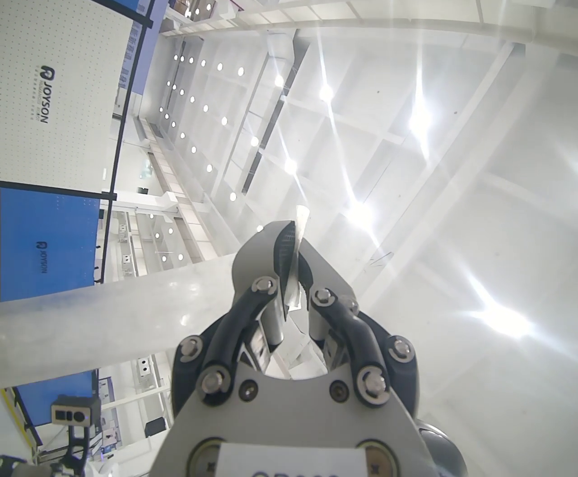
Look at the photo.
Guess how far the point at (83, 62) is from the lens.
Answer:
1.37 meters.
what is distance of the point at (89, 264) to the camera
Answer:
2.18 meters.
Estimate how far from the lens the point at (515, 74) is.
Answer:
3.95 meters.
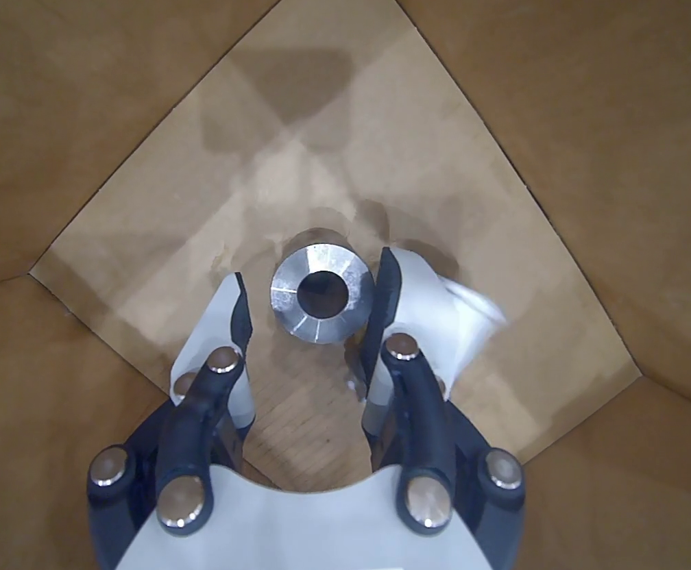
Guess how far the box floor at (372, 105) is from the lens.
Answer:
0.15 meters.
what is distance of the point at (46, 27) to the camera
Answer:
0.06 meters.
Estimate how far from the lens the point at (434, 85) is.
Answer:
0.15 meters.
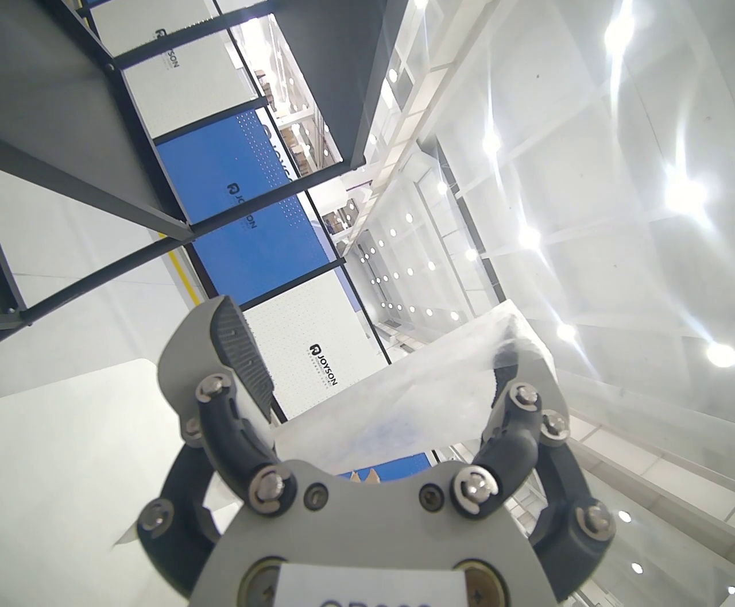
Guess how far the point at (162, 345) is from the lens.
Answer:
1.45 meters.
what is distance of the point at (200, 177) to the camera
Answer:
2.14 meters.
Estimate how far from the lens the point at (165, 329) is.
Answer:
1.53 meters.
